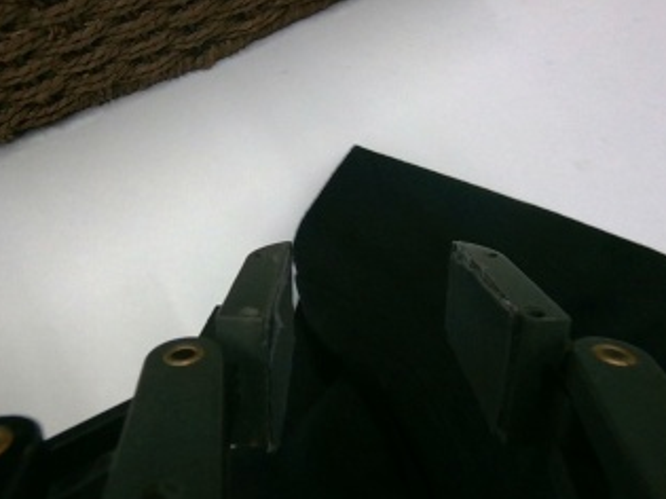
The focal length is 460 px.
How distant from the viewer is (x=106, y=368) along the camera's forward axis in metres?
0.176

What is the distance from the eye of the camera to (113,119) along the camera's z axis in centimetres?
22.2

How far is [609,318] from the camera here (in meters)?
0.172

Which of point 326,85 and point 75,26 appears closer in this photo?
point 75,26

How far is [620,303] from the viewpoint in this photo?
17.5cm

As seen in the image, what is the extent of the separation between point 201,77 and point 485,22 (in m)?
0.153

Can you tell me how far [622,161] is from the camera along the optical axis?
212 millimetres

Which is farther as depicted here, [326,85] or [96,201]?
[326,85]

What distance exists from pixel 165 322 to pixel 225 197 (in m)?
0.060

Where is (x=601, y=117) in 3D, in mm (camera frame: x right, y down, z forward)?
(131, -64, 222)

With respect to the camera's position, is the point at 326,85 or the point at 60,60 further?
the point at 326,85

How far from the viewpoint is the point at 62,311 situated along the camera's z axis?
0.185 meters

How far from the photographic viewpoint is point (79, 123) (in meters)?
0.220

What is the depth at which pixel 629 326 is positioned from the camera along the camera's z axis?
17.0 cm

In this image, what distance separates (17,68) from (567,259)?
23.7 cm

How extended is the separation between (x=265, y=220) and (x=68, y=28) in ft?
0.364

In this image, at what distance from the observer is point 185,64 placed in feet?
0.746

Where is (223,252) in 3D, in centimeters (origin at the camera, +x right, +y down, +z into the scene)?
(-4.6, 0.1, 19.5)

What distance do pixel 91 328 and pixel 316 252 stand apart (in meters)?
0.094

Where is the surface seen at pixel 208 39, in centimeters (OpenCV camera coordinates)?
(-6.1, -10.2, 22.3)

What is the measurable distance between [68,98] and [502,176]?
201 mm
